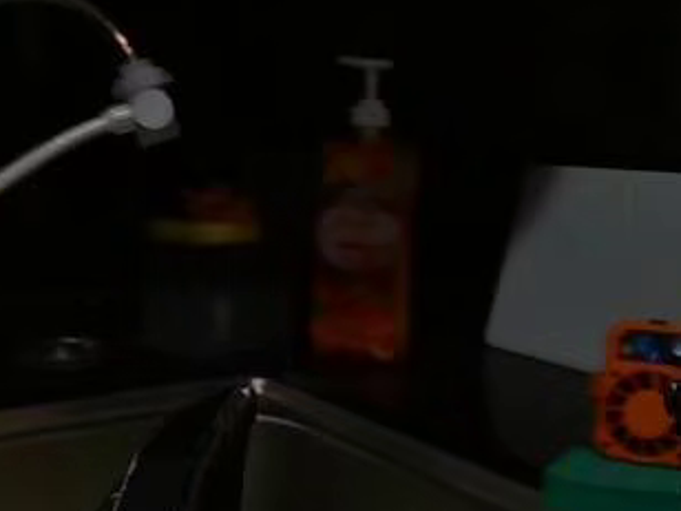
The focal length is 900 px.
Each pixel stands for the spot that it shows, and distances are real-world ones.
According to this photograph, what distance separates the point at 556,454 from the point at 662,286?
23.7cm

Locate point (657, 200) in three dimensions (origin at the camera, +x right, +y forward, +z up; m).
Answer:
(0.293, 0.798, 0.052)

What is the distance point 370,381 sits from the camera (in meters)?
0.78

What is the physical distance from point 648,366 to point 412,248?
0.35 m

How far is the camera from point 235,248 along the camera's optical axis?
821 mm

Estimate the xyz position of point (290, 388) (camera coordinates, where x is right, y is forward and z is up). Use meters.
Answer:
(-0.041, 0.775, -0.114)

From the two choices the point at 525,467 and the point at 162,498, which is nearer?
the point at 162,498

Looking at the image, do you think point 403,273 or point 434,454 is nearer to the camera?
point 434,454

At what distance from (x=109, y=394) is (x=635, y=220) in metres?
0.49

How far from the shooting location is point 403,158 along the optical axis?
2.657ft

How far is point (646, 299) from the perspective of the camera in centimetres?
78.0

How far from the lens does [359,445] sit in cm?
68.9

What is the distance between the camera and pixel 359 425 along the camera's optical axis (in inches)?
27.64

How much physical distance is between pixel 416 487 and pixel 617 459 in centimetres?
16.0

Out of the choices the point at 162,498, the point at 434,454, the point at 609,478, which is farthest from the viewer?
the point at 434,454

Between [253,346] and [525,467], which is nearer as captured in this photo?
[525,467]

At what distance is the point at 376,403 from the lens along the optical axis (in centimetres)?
72.4

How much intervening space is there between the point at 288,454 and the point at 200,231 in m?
0.22

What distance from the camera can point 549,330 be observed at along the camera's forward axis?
852 millimetres

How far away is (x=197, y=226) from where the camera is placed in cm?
80.5

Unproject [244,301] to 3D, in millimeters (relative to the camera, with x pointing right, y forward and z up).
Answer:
(-88, 839, -42)

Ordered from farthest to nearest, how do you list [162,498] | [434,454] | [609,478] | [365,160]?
1. [365,160]
2. [434,454]
3. [609,478]
4. [162,498]

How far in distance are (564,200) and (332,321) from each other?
0.26 m
